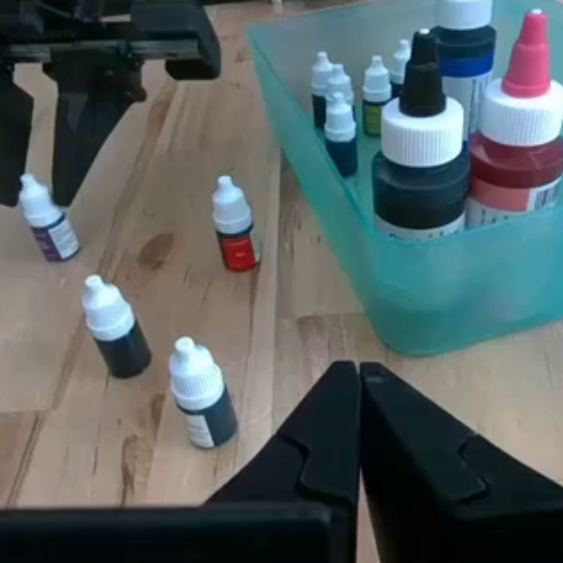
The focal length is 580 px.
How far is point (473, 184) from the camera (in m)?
0.21
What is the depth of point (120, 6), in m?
0.63
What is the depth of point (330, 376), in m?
0.10
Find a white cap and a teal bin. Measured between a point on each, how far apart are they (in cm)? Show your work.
White cap: at (196, 373), depth: about 19.6 cm
Teal bin: at (469, 285), depth: about 20.8 cm
Difference in the image plane: about 9.9 cm
Depth difference = 20.8 - 19.6 = 1.2 cm
Total distance = sqrt(difference in the image plane^2 + depth difference^2) = sqrt(9.9^2 + 1.2^2) = 10.0 cm
